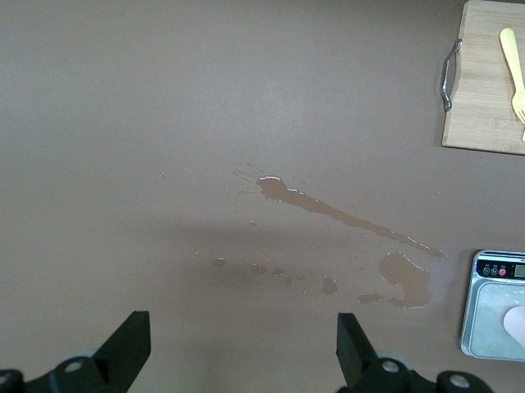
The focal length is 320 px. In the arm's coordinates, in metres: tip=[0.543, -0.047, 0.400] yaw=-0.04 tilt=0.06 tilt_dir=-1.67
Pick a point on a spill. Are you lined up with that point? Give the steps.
Spill: pixel (344, 214)
Spot straight below the gripper: (260, 200)
Offset right in the image ≈ 0.149 m
Offset up in the image ≈ -0.028 m
Image right, in the arm's axes = (cos(yaw), sin(yaw)) = (cos(-0.04), sin(-0.04)) = (0.999, -0.040)
Image up, in the arm's axes = (-sin(yaw), cos(yaw)) = (0.040, 0.999)
Move = offset right * image right + offset up * image up = 0.149 * (0.999, -0.040) + (-0.028) * (0.040, 0.999) = (0.148, -0.034) m
New position = tip + move = (0.543, -0.047) + (0.148, -0.034) = (0.691, -0.081) m
Distance to move = sqrt(0.148^2 + (-0.034)^2) = 0.152 m
Lined up (within 0.02 m)? 0.152 >= 0.02, so no
